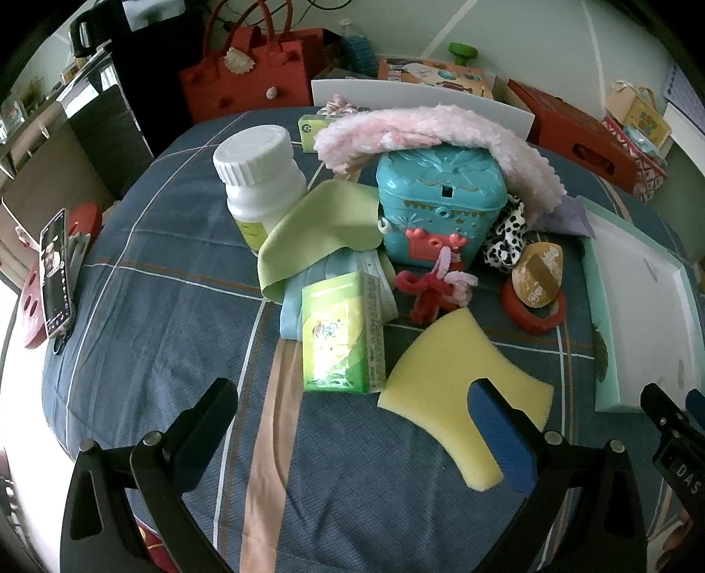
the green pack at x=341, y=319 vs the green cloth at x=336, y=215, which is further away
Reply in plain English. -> The green cloth is more distant.
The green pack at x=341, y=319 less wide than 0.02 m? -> No.
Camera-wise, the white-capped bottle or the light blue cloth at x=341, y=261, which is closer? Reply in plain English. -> The closer one is the white-capped bottle.
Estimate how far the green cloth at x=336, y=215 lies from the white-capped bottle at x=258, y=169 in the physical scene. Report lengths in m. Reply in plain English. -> approx 0.065 m
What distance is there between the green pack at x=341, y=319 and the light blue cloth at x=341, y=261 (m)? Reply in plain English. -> It's about 0.054 m.
